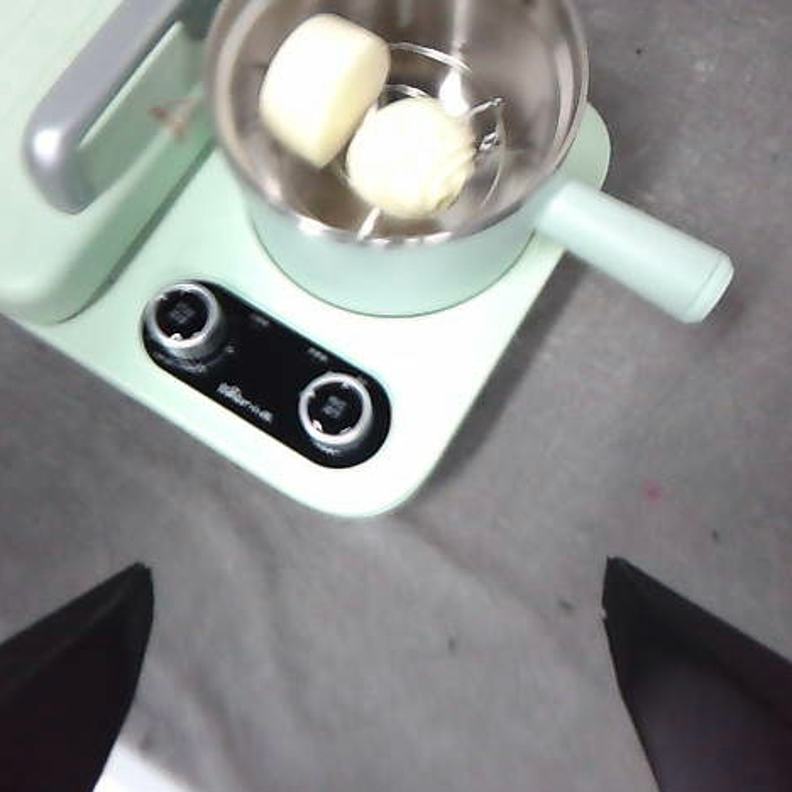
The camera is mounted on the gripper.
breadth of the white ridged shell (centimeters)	5
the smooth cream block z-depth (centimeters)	33
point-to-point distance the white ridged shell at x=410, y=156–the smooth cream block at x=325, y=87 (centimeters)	5
